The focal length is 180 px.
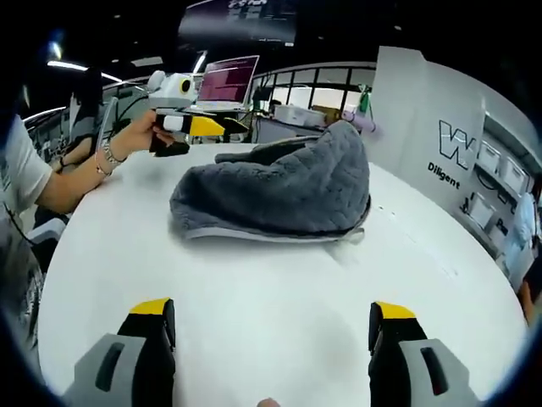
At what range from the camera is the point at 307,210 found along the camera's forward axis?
192mm

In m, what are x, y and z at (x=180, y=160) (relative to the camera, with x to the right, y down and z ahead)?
(-0.227, -0.141, 0.386)

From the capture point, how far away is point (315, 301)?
14.6cm

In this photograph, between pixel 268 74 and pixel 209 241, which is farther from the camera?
pixel 268 74

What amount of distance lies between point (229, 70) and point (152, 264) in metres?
0.810

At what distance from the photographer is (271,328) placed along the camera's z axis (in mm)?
119

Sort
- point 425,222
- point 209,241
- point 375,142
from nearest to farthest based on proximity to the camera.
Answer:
1. point 209,241
2. point 425,222
3. point 375,142

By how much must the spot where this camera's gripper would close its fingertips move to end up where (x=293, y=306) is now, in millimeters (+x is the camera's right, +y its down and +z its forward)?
(6, 21, 11)

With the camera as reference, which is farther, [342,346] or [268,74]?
[268,74]

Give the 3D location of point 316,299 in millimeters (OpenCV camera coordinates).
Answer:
(40, 75, 148)

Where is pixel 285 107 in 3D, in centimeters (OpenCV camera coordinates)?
(16.7, -140.1, 196.3)

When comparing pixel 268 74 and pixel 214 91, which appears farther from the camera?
pixel 268 74

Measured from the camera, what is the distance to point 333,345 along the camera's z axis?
11.0 centimetres

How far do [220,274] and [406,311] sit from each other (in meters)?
0.149

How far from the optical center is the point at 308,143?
18.8 centimetres

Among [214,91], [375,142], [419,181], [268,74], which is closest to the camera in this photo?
[214,91]

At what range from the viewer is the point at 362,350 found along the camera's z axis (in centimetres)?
10.5

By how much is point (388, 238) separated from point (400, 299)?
0.134m

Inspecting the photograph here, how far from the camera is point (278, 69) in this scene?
4.053 metres

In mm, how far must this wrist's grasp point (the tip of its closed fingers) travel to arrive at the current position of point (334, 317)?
55

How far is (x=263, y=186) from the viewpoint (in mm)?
172

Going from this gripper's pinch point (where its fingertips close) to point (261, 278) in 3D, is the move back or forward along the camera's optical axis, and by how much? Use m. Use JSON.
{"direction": "forward", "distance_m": 0.031}

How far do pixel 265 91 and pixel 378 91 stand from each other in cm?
232.4

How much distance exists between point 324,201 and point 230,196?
0.335ft

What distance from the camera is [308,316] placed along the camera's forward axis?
0.433 feet

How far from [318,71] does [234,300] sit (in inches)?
189.27

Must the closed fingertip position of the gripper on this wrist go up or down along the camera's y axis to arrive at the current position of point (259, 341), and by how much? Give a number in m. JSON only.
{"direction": "down", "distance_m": 0.035}
